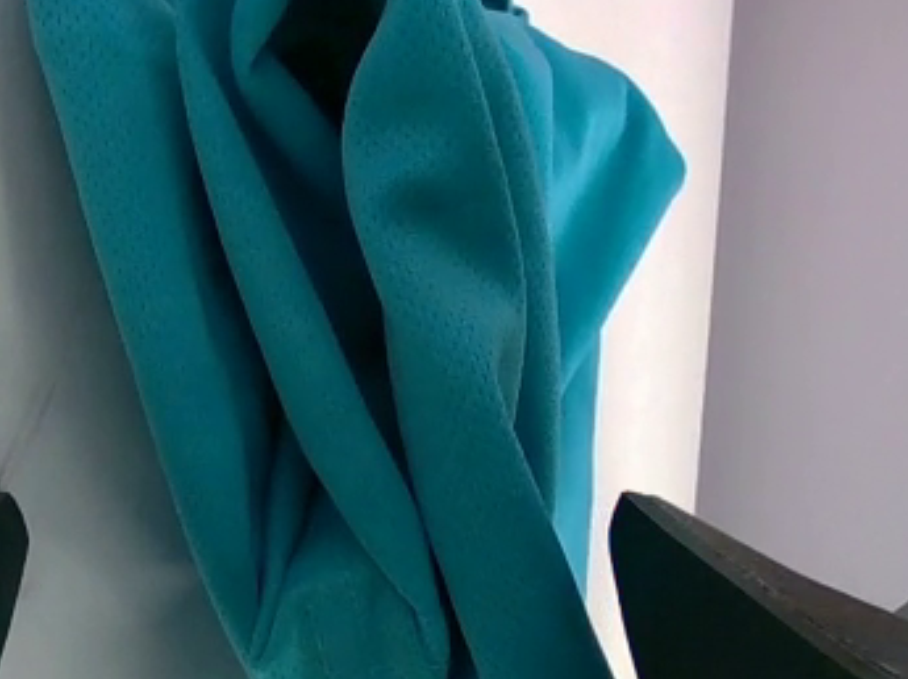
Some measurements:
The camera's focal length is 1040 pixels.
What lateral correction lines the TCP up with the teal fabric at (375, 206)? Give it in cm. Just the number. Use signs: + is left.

-0.8

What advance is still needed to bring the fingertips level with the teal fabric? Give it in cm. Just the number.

0.7

